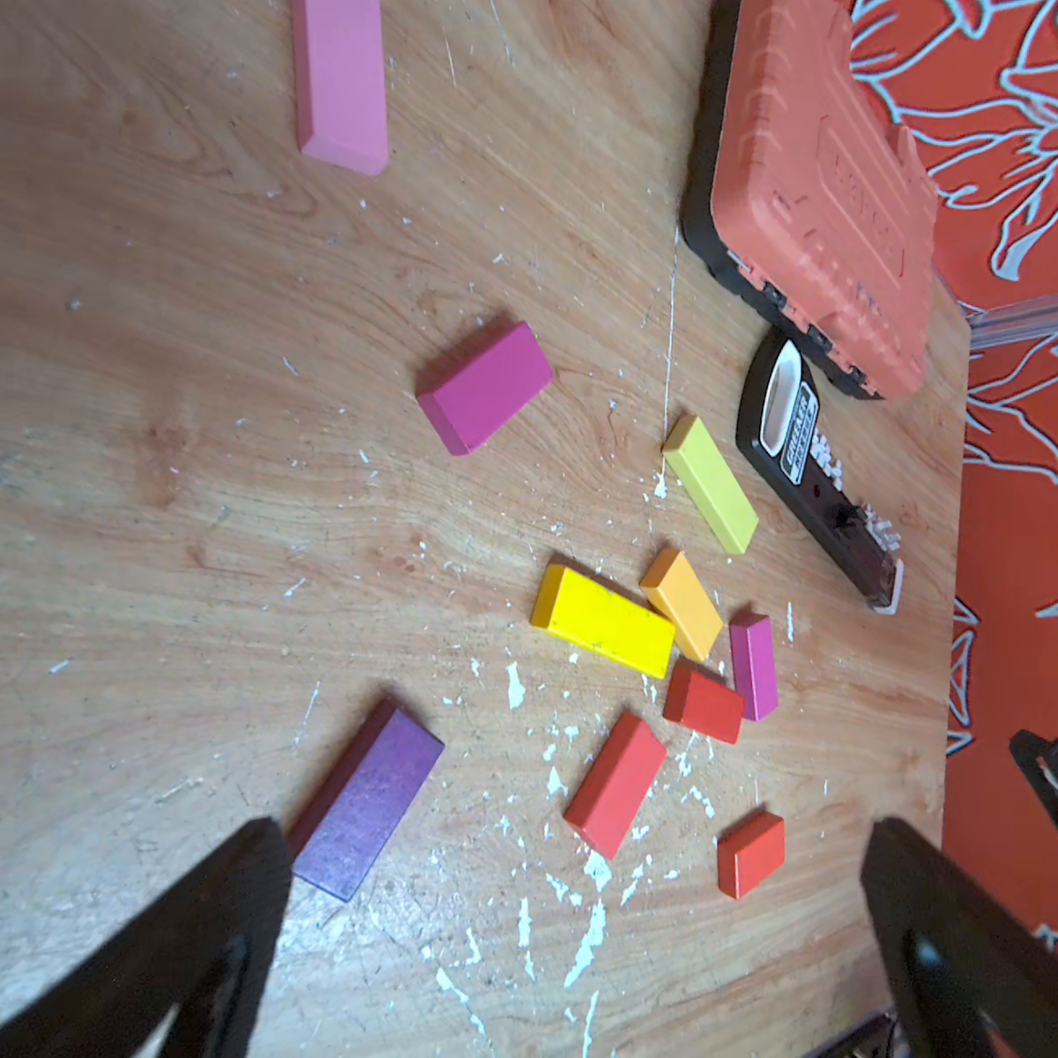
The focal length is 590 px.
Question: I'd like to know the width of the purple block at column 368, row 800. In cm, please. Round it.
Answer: 3

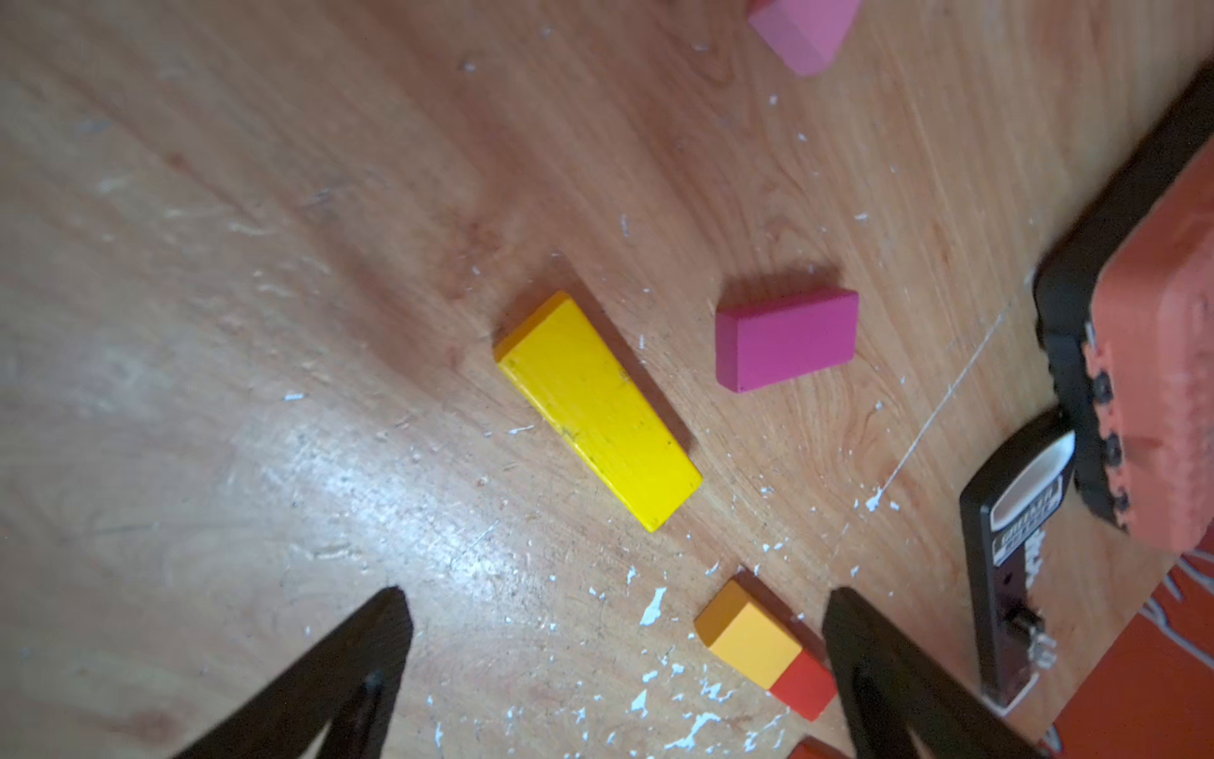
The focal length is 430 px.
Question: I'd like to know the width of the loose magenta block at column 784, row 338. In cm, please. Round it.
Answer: 3

